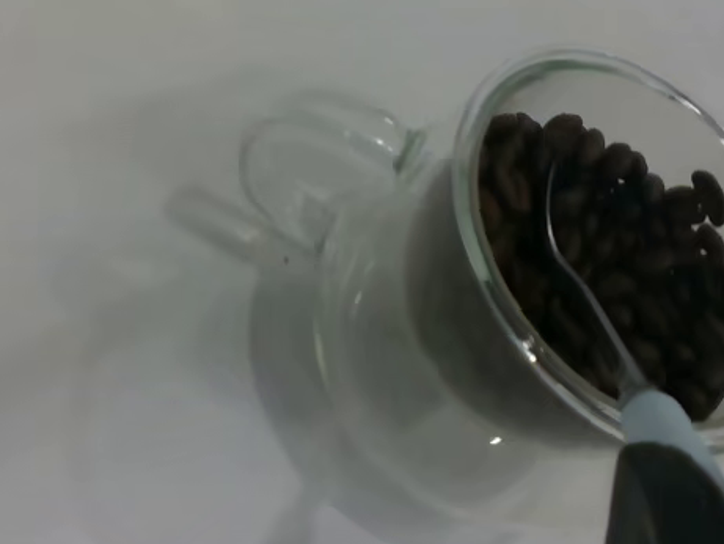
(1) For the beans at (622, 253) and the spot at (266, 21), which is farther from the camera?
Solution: the spot at (266, 21)
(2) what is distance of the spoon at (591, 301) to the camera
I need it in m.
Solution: 0.200 meters
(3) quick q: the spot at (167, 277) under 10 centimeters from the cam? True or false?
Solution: false
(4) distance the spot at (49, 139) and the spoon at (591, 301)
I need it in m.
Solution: 0.137 meters
